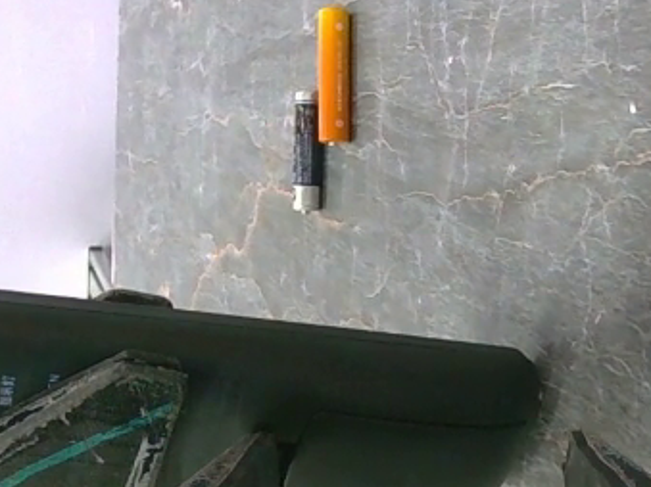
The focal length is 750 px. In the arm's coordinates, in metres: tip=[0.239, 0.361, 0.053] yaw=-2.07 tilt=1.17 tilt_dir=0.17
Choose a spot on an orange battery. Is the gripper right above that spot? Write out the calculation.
Orange battery: pixel (333, 20)
Where the gripper would land: (582, 425)
Error right in the image ≈ -0.100 m
Error up in the image ≈ 0.121 m
Image right, in the arm's axes = (cos(yaw), sin(yaw)) = (cos(-2.07), sin(-2.07)) = (-0.479, -0.878)
Image up, in the arm's axes = (-sin(yaw), cos(yaw)) = (0.878, -0.479)
Move = error right × image right + error up × image up = -0.100 × (-0.479, -0.878) + 0.121 × (0.878, -0.479) = (0.154, 0.030) m
New position = tip + move = (0.239, 0.361) + (0.154, 0.030) = (0.393, 0.391) m
Length of the move = √(0.154² + 0.030²) = 0.157 m
Lined up (within 0.02 m)? 0.157 ≥ 0.02, so no
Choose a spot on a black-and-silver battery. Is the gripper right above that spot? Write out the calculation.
Black-and-silver battery: pixel (308, 150)
Where the gripper would land: (582, 425)
Error right in the image ≈ -0.126 m
Error up in the image ≈ 0.084 m
Image right, in the arm's axes = (cos(yaw), sin(yaw)) = (cos(-2.07), sin(-2.07)) = (-0.479, -0.878)
Image up, in the arm's axes = (-sin(yaw), cos(yaw)) = (0.878, -0.479)
Move = error right × image right + error up × image up = -0.126 × (-0.479, -0.878) + 0.084 × (0.878, -0.479) = (0.134, 0.070) m
New position = tip + move = (0.239, 0.361) + (0.134, 0.070) = (0.373, 0.431) m
Length of the move = √(0.134² + 0.070²) = 0.151 m
Lined up (within 0.02 m)? 0.151 ≥ 0.02, so no
